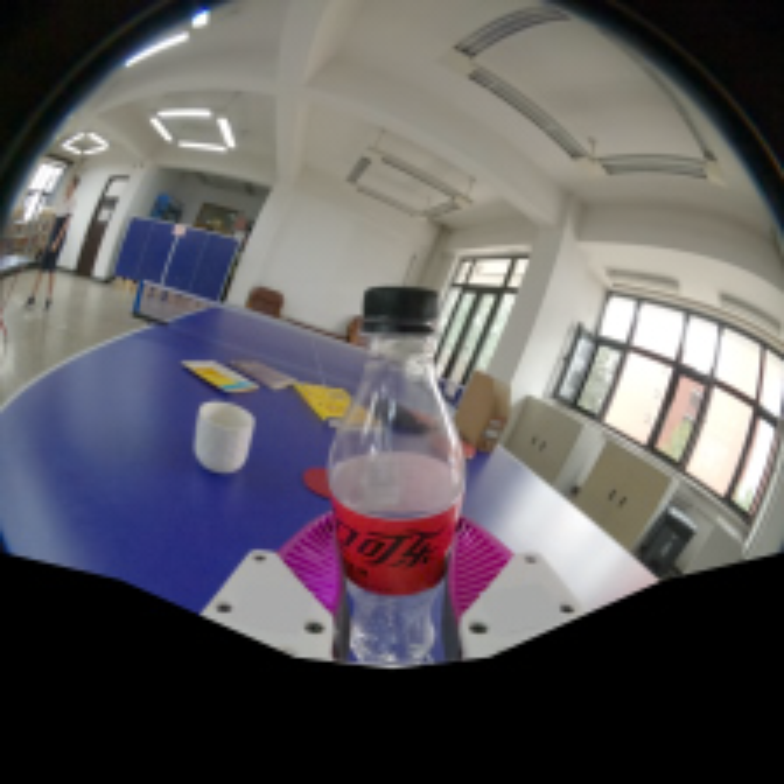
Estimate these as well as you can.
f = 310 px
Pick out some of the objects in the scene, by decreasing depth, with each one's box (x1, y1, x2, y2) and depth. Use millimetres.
1. brown chair: [245, 287, 284, 318]; 5499 mm
2. beige cabinet: [504, 396, 602, 494]; 3021 mm
3. beige cabinet: [574, 441, 676, 550]; 2042 mm
4. cardboard box: [455, 371, 511, 452]; 1118 mm
5. yellow paper: [294, 385, 350, 420]; 906 mm
6. yellow and blue booklet: [182, 360, 259, 392]; 750 mm
7. red table tennis paddle: [301, 469, 329, 497]; 521 mm
8. white cup: [196, 402, 256, 472]; 381 mm

